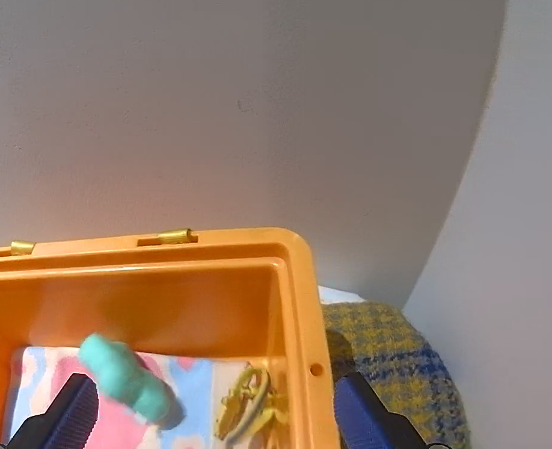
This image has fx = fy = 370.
**Question:** Identify the one closer to the camera: pixel (471, 154) or the teal roll located at (125, 378). Reply in plain English.
**Answer:** Of the teal roll located at (125, 378) and pixel (471, 154), the one nearer the lens is the teal roll located at (125, 378).

**Question:** Quick one: how much further out is pixel (173, 188) than pixel (436, 87)? Reply in plain English.
**Answer:** How much farther pixel (173, 188) is than pixel (436, 87) from the camera: 4.3cm.

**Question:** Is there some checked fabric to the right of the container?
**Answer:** Yes, a yellow and blue checked fabric is there.

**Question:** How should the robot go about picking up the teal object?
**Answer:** Grip gently across its narrow middle

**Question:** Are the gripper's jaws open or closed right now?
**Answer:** Wide open

**Question:** Camera-to-orange bin located at (113, 281) range? Reply in plain English.
**Answer:** From where the picture was taken, the orange bin located at (113, 281) is about 23.1cm away.

**Question:** Are the camera and pixel (208, 68) more than 40cm apart?
**Answer:** no

